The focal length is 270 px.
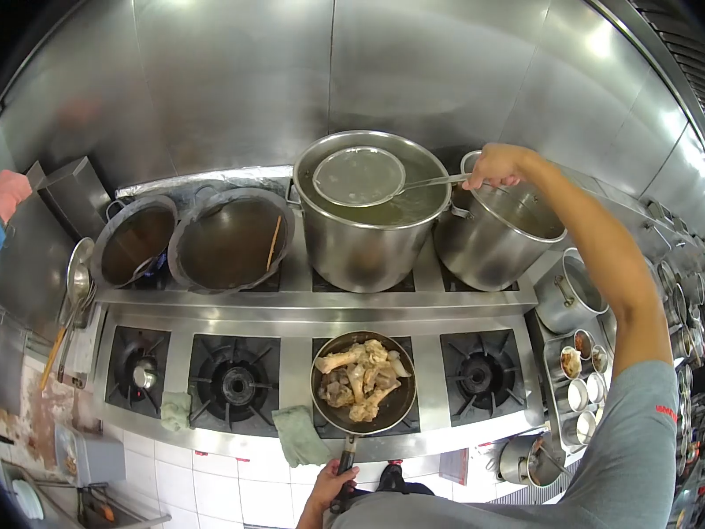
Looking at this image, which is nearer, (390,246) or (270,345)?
(390,246)

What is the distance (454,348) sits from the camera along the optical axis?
0.805 metres

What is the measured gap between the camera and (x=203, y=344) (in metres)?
0.732

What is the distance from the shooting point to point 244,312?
85.8 cm

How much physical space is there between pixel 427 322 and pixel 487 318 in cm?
22.2

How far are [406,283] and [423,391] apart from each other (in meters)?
0.334

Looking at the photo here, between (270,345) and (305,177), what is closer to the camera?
(305,177)

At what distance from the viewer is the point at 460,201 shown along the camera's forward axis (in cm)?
97.9

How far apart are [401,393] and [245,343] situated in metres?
0.501

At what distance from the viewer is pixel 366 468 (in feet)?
3.366

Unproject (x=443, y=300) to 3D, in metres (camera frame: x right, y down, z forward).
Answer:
(0.325, 0.128, 0.926)

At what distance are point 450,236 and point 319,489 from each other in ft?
2.523

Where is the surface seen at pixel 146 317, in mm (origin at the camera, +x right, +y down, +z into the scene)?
(-752, 174, 762)

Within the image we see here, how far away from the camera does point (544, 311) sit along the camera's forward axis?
0.792 metres

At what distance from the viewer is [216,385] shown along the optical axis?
0.733m

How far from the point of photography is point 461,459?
0.936 meters

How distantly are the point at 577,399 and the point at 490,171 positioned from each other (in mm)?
839

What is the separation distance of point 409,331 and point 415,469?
0.939 m

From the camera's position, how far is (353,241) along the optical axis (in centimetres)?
65.4

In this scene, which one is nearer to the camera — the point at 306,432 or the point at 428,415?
the point at 306,432

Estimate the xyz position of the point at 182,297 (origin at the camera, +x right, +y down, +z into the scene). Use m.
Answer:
(-0.545, 0.094, 0.741)
